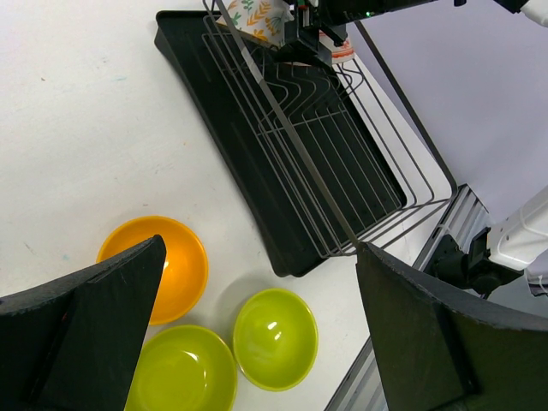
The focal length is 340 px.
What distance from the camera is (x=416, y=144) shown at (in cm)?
76.9

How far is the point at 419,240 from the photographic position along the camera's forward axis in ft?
2.177

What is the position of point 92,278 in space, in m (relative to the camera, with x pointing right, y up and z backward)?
(-0.052, -0.020, -0.095)

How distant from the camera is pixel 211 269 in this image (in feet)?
1.412

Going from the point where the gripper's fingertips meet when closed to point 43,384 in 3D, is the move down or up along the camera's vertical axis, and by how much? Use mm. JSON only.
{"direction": "down", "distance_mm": 22}

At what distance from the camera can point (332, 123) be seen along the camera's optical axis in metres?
0.557

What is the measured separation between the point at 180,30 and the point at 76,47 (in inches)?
5.58

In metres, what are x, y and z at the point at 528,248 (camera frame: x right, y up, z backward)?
(0.375, -0.060, -0.486)

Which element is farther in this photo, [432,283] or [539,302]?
[539,302]

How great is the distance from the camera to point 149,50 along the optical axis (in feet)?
1.609

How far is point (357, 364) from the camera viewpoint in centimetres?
49.3

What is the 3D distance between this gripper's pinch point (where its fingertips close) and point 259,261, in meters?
0.325

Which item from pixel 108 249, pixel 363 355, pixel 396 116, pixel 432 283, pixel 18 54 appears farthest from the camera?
pixel 396 116

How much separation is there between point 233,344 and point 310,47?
1.062 ft

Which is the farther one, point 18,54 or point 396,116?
point 396,116

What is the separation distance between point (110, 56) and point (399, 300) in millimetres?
502

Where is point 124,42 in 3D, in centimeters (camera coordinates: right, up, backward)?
(-21.2, 23.7, -47.5)

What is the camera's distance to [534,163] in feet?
2.289

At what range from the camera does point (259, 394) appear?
0.408 metres

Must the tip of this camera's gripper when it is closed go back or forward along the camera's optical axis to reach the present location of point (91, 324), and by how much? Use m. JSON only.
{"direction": "back", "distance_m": 0.058}

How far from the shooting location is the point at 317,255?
18.83 inches

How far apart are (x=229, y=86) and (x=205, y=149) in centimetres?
10.1

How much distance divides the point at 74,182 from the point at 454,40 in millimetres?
724

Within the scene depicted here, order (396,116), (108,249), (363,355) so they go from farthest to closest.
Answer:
(396,116)
(363,355)
(108,249)

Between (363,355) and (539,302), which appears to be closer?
(363,355)

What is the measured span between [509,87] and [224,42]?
560mm

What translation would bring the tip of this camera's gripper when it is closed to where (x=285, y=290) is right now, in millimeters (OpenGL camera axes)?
(21, -83, -259)
